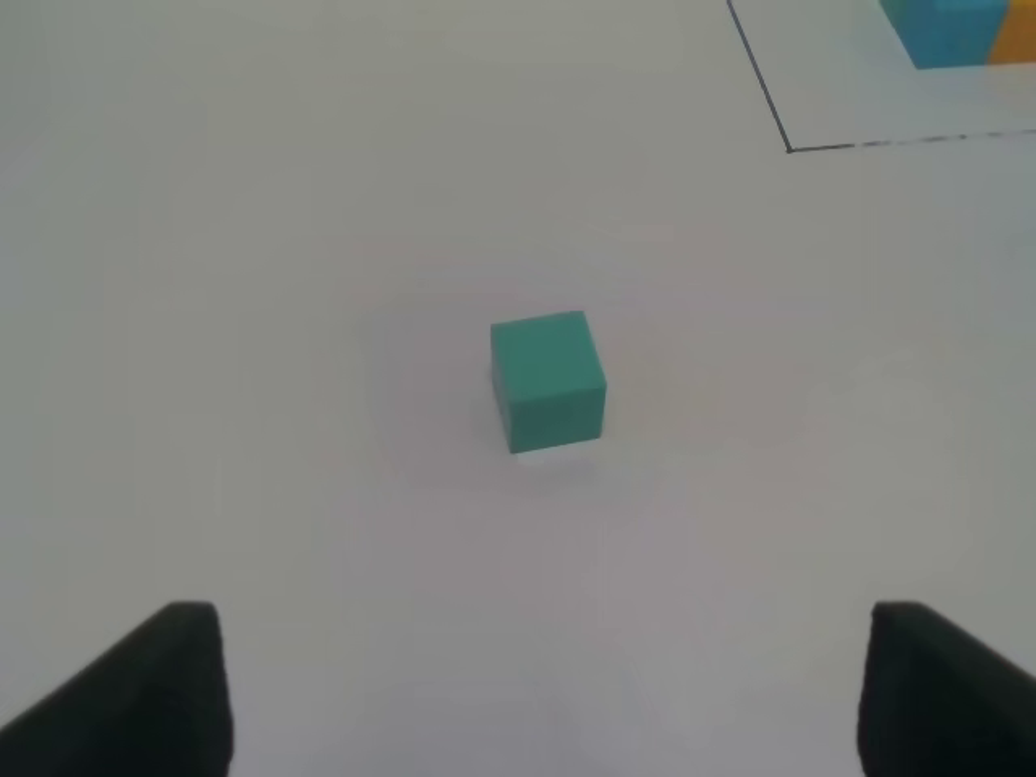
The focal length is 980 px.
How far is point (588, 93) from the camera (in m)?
0.55
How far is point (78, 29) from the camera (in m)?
0.57
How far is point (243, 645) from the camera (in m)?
0.35
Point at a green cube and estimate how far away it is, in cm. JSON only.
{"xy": [549, 384], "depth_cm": 38.1}
